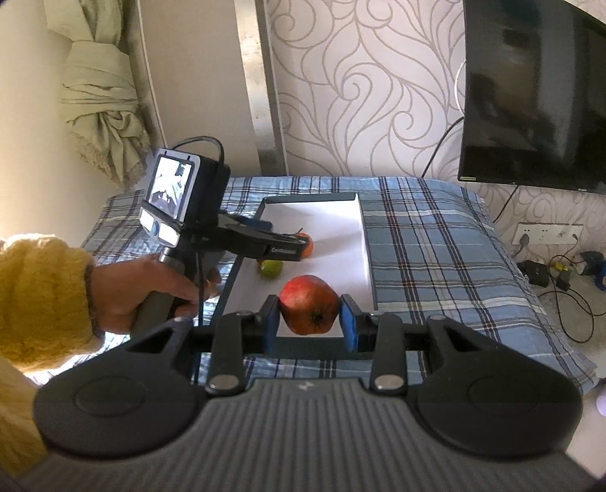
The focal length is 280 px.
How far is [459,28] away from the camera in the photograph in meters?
0.46

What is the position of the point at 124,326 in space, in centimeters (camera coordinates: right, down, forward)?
(-15.9, 8.1, 19.8)

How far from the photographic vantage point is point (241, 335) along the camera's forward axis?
7.9cm

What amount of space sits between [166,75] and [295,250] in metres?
0.65

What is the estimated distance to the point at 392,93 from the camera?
60.2cm

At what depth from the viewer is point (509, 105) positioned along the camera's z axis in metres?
0.47

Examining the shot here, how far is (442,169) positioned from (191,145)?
0.69 meters

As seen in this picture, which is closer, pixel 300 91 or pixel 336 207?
pixel 336 207

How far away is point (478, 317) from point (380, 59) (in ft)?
1.91

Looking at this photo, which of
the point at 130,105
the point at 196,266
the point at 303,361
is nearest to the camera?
the point at 196,266

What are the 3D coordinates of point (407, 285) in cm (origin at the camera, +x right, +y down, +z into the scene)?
(13.1, 6.8, 34.9)

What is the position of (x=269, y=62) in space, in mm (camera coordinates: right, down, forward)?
(-90, -406, 579)

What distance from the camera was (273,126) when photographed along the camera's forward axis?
0.65 m

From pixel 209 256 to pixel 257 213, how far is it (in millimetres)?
237

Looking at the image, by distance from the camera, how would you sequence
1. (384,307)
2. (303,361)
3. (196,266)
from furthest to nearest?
(384,307) > (303,361) > (196,266)

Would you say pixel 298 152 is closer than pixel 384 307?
No

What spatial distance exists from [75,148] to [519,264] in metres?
1.43

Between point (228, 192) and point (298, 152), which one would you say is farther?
point (298, 152)

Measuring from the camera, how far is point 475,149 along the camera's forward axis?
21.98 inches

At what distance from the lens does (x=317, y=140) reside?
70.8 cm

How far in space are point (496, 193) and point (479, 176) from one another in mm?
154

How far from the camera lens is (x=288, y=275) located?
0.38 metres

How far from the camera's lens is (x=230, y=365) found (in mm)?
63
